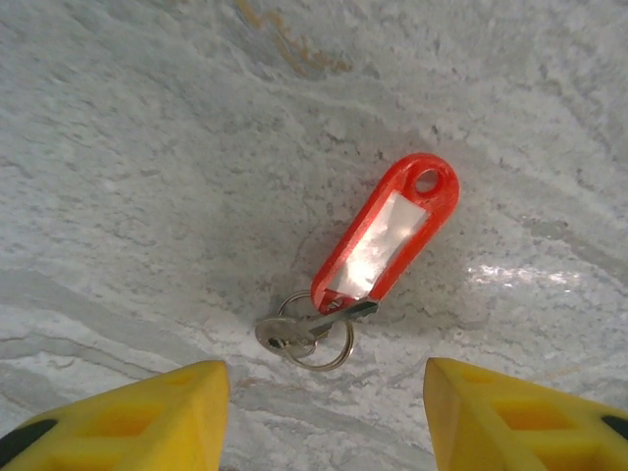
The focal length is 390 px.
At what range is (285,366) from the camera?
0.385ft

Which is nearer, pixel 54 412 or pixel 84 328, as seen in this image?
pixel 54 412

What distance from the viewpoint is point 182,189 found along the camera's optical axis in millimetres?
100

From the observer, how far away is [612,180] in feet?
0.298

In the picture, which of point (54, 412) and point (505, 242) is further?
point (505, 242)

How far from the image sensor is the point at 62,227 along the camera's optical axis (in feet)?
0.349

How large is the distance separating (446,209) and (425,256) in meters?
0.014

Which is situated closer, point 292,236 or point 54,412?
point 54,412

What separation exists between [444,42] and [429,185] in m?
0.032

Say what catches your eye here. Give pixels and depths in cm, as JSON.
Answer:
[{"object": "silver key", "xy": [294, 332], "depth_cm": 11.1}, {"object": "red plastic tag", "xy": [388, 235], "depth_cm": 9.8}]

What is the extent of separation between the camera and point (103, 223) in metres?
0.105

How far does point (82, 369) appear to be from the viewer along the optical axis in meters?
0.124

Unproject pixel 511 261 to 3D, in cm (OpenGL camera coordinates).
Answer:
(5.0, -0.7, -10.0)

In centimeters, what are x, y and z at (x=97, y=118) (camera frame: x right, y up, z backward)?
(-5.5, 2.9, -9.5)

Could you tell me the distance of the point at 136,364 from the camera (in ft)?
0.398

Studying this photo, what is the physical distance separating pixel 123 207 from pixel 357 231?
0.206 ft

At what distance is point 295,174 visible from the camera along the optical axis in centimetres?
9.6

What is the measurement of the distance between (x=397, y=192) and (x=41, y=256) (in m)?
0.102
